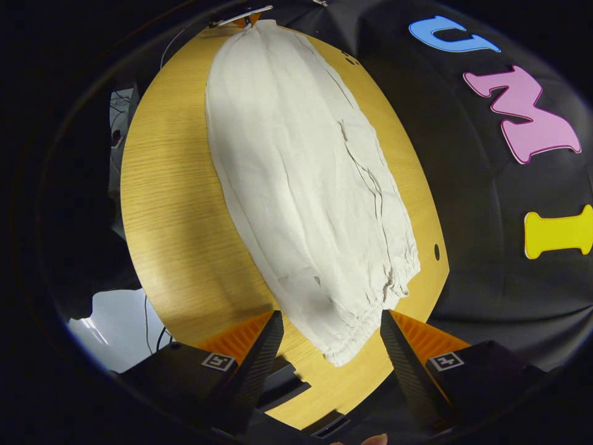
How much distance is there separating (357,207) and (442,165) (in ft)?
1.61

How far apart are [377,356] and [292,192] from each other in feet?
0.97

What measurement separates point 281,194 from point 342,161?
127mm

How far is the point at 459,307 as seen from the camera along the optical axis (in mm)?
510

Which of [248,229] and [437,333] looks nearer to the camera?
[437,333]

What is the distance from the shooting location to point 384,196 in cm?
31.3

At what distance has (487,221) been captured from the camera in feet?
1.31

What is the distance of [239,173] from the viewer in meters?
0.17

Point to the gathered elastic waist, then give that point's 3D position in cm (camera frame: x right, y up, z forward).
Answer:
(367, 309), at (8.7, -12.7, 21.9)

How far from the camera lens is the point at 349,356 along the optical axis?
179mm

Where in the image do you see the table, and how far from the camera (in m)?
[171, 204], 0.137 m

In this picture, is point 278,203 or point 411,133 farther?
point 411,133

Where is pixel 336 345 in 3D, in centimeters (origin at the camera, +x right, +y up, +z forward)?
(3.7, -15.3, 17.4)

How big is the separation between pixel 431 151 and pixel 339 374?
71.0cm

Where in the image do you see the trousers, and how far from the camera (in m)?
(306,185), 0.210 m

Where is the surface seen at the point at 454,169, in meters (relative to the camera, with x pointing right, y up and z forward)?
(0.487, 0.201, 0.455)

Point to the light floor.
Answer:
(108, 309)

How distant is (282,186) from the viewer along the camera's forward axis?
190 mm

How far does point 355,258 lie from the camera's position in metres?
0.23

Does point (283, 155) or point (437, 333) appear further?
point (283, 155)

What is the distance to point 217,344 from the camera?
0.09 m
